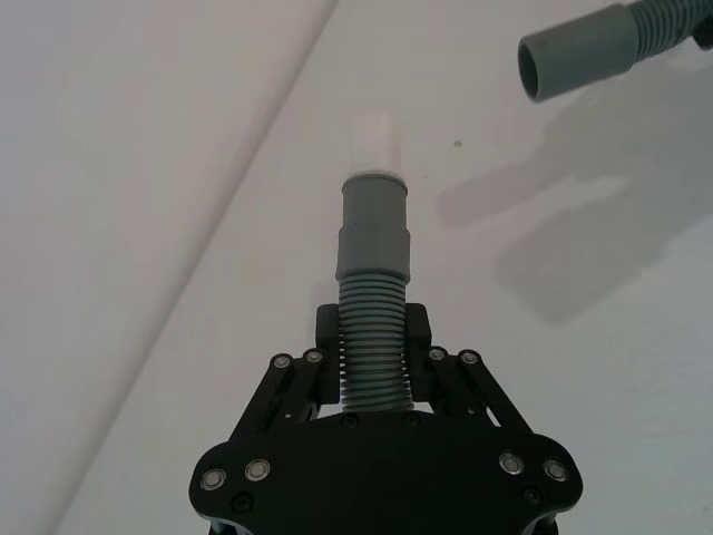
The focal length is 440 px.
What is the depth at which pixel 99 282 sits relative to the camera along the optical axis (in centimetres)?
31.0

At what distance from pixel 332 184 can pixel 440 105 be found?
9.3 centimetres

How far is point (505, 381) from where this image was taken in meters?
0.214

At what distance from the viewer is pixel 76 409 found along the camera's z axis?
315mm

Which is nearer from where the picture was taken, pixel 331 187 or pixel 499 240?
pixel 499 240

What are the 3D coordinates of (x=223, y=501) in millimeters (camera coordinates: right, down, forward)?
(-27, 49, 89)

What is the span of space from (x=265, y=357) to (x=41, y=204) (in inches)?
6.71

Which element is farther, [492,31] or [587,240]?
[492,31]

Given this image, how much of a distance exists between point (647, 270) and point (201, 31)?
0.345 m

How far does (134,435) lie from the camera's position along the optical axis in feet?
0.936

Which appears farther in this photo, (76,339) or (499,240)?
(76,339)

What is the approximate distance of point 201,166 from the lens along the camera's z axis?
14.11 inches

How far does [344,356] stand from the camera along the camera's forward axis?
5.92 inches

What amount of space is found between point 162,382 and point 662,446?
0.935 ft

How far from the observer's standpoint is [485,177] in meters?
0.267

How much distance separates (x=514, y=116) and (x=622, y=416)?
0.605ft

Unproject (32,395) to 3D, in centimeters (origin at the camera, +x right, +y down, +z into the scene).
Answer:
(-21.7, 9.0, 29.0)

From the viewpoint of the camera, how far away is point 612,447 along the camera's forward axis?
0.190 m

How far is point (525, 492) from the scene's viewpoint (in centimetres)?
9.1

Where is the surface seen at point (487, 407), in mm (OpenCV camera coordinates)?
(37, 42, 124)

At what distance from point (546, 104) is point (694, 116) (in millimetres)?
79
